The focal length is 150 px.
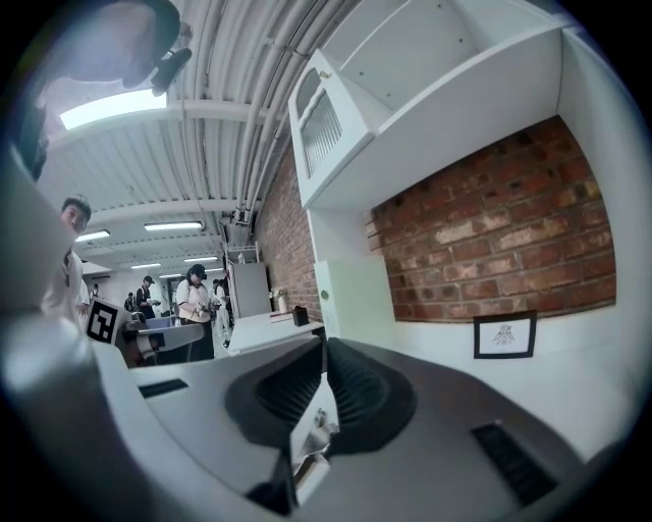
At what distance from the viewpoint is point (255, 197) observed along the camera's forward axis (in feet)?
7.307

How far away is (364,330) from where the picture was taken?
15.93 inches

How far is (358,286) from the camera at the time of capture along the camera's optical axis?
0.422 m

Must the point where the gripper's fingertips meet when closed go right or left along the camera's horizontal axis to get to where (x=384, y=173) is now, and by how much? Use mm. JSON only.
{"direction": "right", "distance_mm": 154}

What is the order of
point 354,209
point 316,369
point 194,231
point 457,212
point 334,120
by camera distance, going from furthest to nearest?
1. point 194,231
2. point 354,209
3. point 457,212
4. point 334,120
5. point 316,369

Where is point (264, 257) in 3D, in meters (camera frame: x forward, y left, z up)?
(2.645, 1.145, 0.085)

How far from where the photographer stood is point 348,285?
15.94 inches

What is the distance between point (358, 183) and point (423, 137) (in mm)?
195

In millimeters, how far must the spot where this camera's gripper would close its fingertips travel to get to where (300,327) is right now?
1011

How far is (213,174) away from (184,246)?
125.03 inches

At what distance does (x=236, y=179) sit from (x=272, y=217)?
115.1 centimetres

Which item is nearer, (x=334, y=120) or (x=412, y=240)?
(x=334, y=120)

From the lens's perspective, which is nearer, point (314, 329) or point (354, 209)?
point (354, 209)

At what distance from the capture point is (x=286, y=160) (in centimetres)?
149.1

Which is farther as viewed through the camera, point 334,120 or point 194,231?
point 194,231

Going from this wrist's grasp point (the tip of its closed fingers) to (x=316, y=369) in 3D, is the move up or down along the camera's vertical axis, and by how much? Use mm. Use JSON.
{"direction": "down", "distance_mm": 23}

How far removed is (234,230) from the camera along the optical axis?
3.378 metres

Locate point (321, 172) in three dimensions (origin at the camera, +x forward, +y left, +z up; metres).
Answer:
(0.362, 0.017, 0.230)

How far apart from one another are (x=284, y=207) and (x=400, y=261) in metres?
1.408

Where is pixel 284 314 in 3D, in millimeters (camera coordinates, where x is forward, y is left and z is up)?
(1459, 432, -523)

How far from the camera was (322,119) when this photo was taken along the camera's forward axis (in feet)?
1.133

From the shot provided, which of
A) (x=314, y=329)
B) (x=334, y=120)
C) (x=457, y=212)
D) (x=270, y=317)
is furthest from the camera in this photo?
(x=270, y=317)

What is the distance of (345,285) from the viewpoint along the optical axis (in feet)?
1.310

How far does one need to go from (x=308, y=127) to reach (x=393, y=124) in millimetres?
355

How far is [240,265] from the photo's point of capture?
2.202 m

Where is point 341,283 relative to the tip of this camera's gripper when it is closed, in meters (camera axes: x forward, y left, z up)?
(0.287, -0.043, -0.004)

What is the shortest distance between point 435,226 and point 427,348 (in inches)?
15.26
